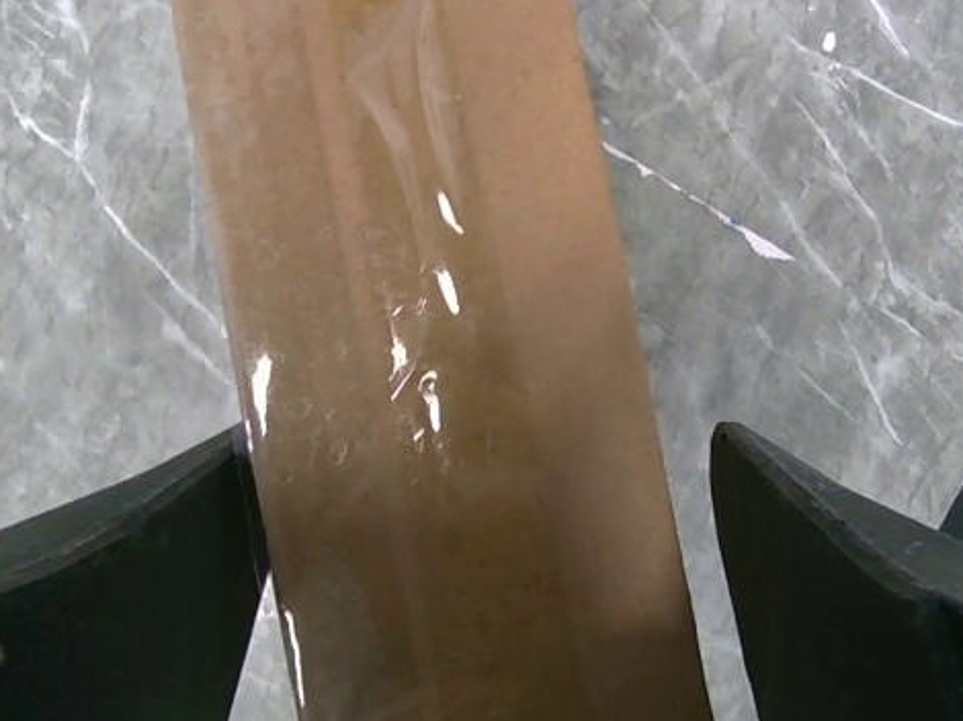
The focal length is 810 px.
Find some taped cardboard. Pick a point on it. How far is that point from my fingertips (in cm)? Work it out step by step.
Where the fingertips would meet: at (498, 438), depth ≈ 14.9 cm
Taped cardboard: at (494, 656), depth ≈ 11.6 cm
Forward = object depth - fingertip depth = 11.6 - 14.9 = -3.3 cm
Right of the fingertips ≈ 0.1 cm
Down from the fingertips ≈ 2.8 cm
Distance = sqrt(forward^2 + right^2 + down^2) = sqrt((-3.3)^2 + 0.1^2 + 2.8^2) = 4.3 cm
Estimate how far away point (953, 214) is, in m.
0.318
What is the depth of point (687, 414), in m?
0.307
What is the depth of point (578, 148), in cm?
12.3
